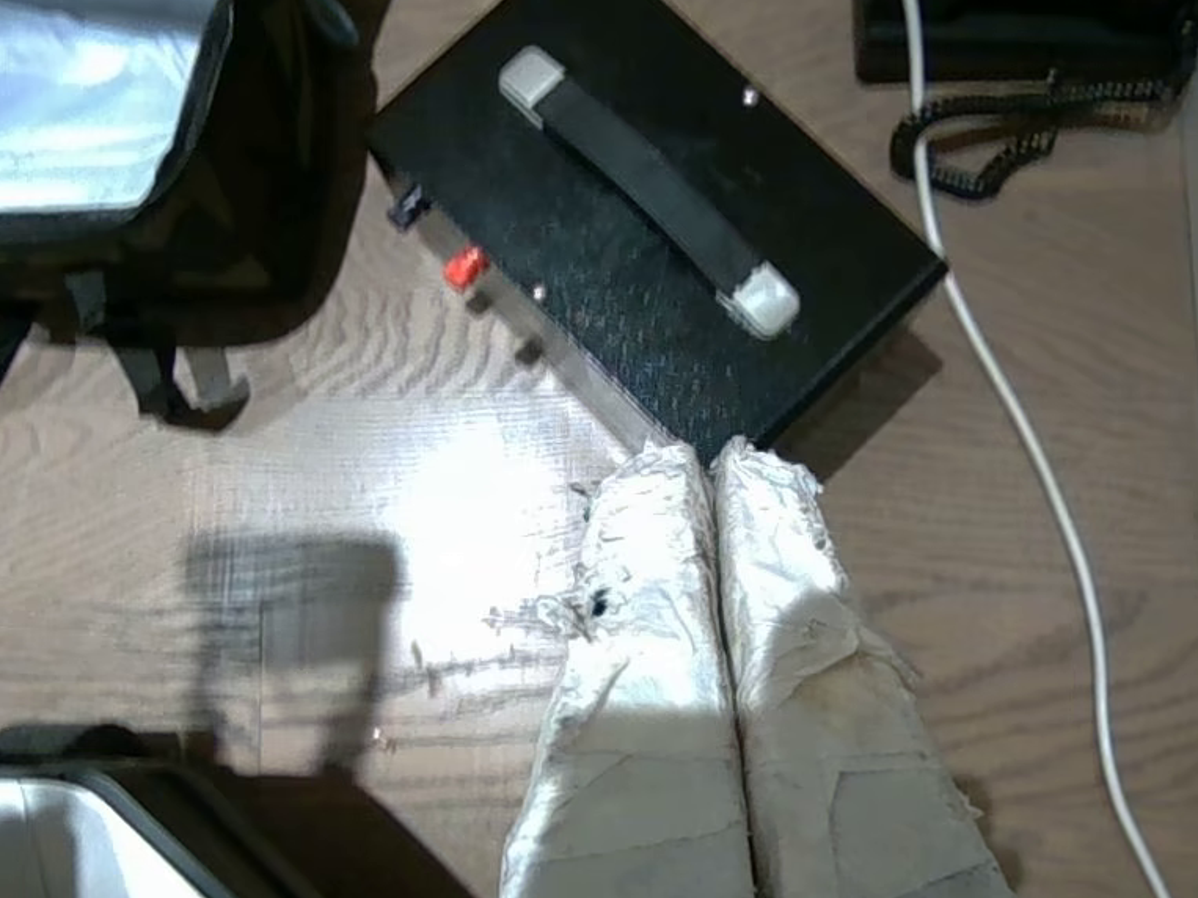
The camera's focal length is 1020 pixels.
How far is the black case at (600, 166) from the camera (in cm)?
54.5
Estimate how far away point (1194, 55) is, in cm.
62.3
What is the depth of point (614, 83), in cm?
52.6
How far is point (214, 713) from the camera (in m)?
0.65
